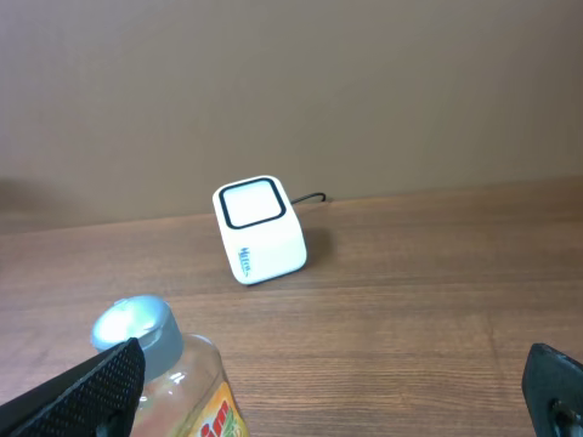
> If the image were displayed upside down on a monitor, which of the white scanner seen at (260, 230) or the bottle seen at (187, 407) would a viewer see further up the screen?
The bottle
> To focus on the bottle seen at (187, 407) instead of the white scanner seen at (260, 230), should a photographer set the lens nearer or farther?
Nearer
